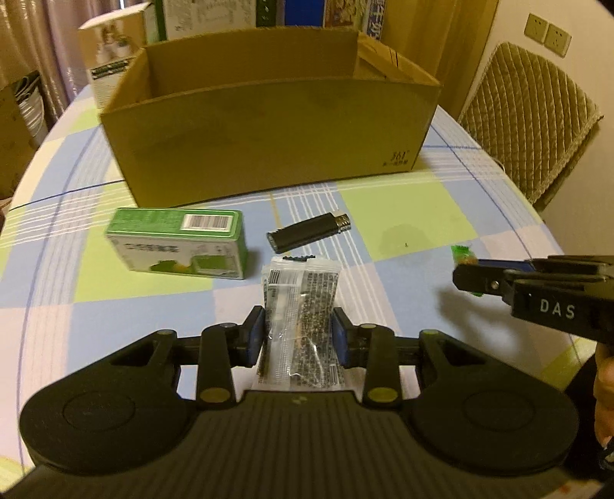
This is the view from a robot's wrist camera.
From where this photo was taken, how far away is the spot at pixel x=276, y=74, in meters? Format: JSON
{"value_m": 0.387}
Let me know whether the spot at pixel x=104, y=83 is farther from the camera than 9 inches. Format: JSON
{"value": true}
